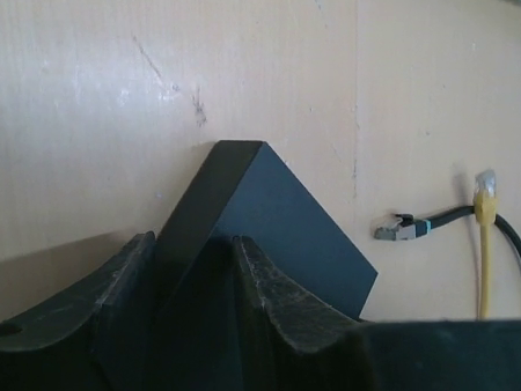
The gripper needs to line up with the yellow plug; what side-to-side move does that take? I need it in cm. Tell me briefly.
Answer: Measured left/right from the fingertips, the yellow plug sits 19.9 centimetres right.
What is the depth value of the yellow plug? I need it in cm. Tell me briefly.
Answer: Along the camera's viewing axis, the yellow plug is 31.8 centimetres out.
